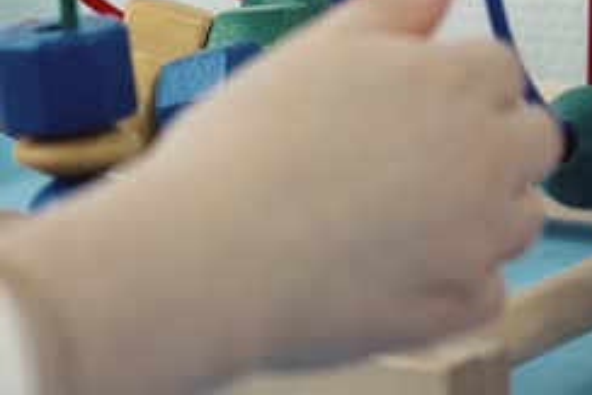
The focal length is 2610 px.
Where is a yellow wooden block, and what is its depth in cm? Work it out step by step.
Location: (158, 49)
Opposite edges: (134, 132), (173, 3)
Apparent size = sqrt((173 - 134)^2 + (132 - 3)^2) = 135 px
Real size ≈ 4.5 cm
Depth = focal length * real size / apparent size = 2610 * 4.5 / 135 = 87.0 cm
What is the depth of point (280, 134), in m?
0.55
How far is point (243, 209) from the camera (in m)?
0.54
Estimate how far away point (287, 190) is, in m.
0.54
